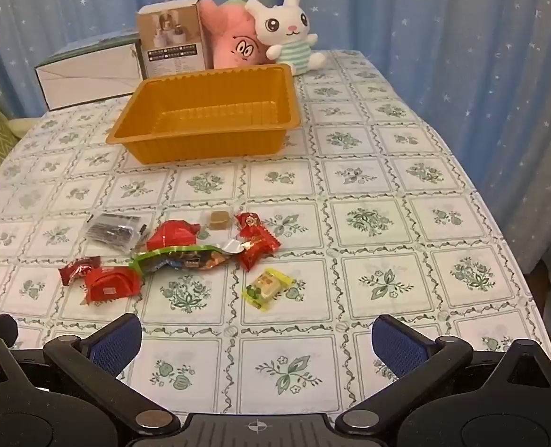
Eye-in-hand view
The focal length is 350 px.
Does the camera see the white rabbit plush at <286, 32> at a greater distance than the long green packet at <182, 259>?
Yes
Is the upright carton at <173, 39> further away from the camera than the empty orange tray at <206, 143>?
Yes
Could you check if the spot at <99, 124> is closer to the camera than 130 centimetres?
Yes
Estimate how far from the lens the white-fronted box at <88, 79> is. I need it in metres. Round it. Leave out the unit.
0.67
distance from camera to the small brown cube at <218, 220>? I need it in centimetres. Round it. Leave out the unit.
40
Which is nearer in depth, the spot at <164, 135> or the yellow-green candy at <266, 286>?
yellow-green candy at <266, 286>
